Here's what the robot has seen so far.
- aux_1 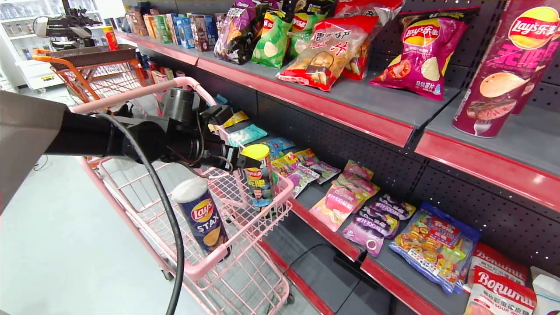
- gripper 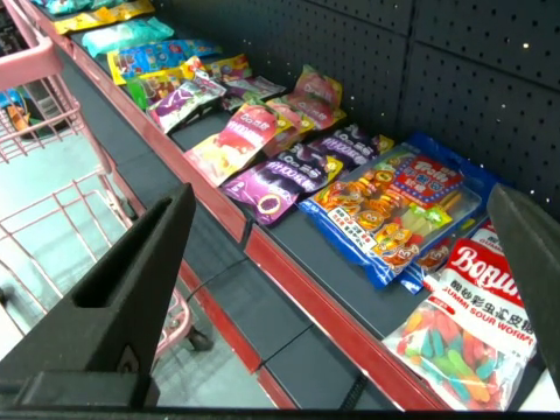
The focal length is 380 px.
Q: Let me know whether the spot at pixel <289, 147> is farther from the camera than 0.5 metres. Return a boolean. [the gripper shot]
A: True
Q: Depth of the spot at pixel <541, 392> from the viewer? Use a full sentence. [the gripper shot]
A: The photo places the spot at pixel <541, 392> at a depth of 0.332 metres.
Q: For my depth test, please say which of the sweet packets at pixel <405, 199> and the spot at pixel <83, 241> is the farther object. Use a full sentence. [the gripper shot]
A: Of the sweet packets at pixel <405, 199> and the spot at pixel <83, 241>, the more distant from the viewpoint is the spot at pixel <83, 241>.
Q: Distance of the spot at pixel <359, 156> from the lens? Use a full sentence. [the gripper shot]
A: The camera sees the spot at pixel <359, 156> at a depth of 0.595 metres.
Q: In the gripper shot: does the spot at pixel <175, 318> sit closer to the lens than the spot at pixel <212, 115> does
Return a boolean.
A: False
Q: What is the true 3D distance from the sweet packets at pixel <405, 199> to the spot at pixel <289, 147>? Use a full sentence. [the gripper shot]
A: The actual distance between the sweet packets at pixel <405, 199> and the spot at pixel <289, 147> is close to 0.237 metres.
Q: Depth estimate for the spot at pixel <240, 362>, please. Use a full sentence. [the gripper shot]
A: Seen from the camera, the spot at pixel <240, 362> lies at a depth of 0.933 metres.
